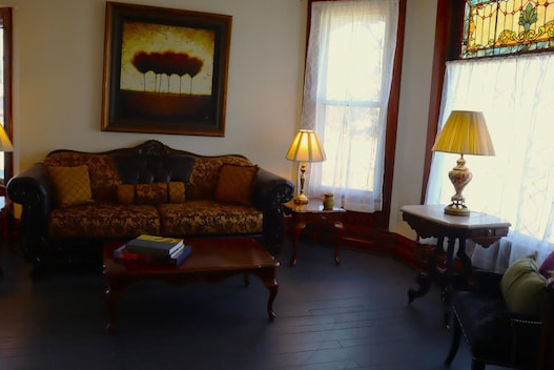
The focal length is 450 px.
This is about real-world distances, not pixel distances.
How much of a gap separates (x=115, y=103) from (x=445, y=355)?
3.60m

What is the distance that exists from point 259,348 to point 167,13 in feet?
11.0

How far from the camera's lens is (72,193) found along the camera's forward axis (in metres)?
3.77

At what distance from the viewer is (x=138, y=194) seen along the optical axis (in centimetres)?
410

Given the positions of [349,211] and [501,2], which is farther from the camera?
[349,211]

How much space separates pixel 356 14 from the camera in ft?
14.9

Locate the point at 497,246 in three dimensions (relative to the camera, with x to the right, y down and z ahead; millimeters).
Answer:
(1674, 465, 3493)

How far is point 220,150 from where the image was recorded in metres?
4.81

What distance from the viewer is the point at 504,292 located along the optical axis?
8.06 ft

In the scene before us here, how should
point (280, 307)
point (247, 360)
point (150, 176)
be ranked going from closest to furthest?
point (247, 360) → point (280, 307) → point (150, 176)

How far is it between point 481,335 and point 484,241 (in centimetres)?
108

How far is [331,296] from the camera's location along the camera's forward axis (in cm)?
348

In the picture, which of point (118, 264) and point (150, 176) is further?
point (150, 176)

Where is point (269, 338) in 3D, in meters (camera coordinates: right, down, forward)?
(-0.05, 0.94, 2.77)

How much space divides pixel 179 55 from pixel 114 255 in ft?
7.94

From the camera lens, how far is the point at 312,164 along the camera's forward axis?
487cm

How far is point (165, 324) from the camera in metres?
2.87

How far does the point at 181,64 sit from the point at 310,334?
300 centimetres

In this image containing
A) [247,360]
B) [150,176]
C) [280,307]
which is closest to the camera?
[247,360]

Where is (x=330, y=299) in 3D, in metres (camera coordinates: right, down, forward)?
(0.40, 0.86, 3.44)

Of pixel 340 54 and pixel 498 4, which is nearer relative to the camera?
pixel 498 4

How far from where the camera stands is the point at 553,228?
307 centimetres

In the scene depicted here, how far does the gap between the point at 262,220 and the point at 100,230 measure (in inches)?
53.6
